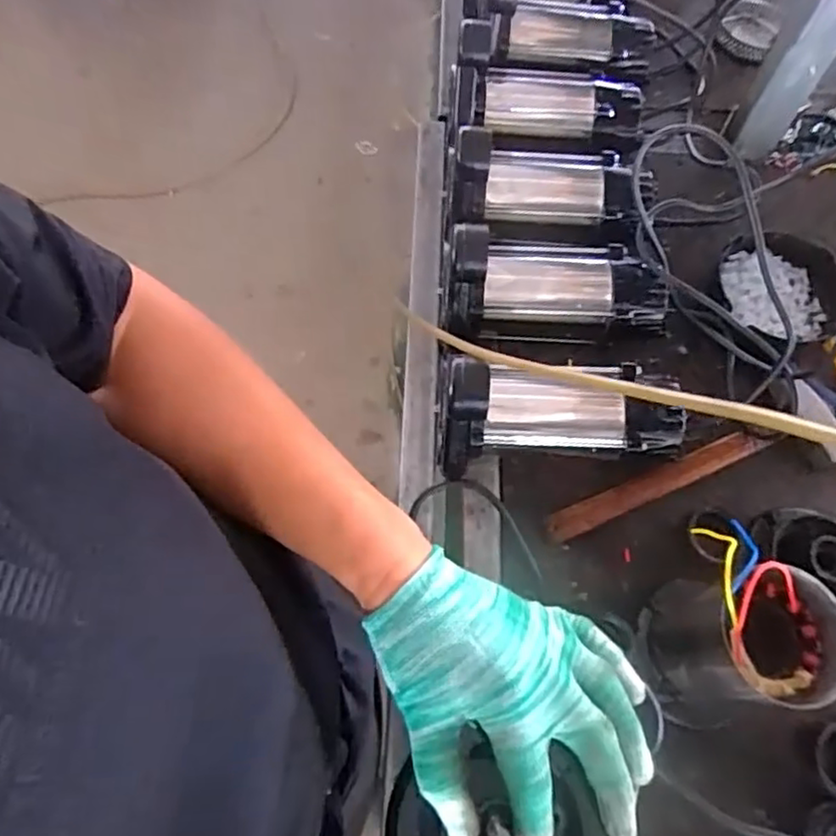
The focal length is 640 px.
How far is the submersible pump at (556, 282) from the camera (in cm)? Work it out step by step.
Opposite edges: (446, 278), (668, 296)
Real size ~ 23.0 cm
Size in the image = sqrt((668 - 446)**2 + (296 - 278)**2) = 223 px
Distance from the camera = focal length * real size / size in the image = 640 * 23.0 / 223 = 66.0 cm
